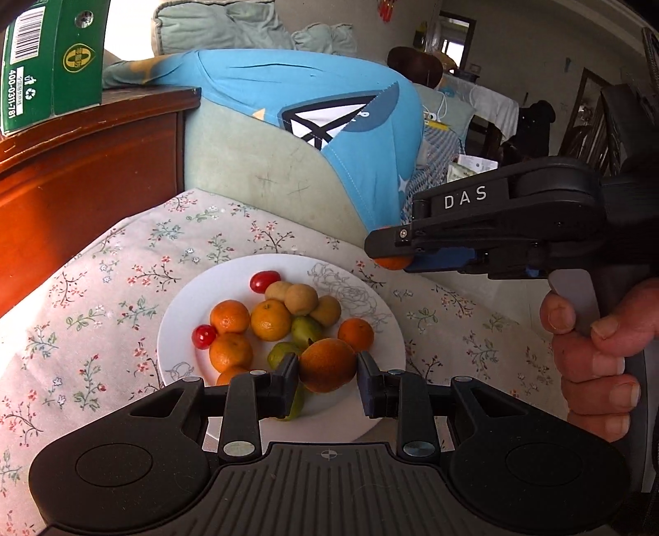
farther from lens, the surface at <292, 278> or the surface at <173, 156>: the surface at <173, 156>
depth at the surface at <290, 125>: 31.7 cm
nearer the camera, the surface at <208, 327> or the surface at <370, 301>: the surface at <208, 327>
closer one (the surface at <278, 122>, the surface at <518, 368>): the surface at <518, 368>
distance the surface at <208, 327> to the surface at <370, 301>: 15.0 cm
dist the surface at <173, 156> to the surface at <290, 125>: 19.0 cm
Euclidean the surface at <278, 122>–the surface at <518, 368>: 38.3 cm
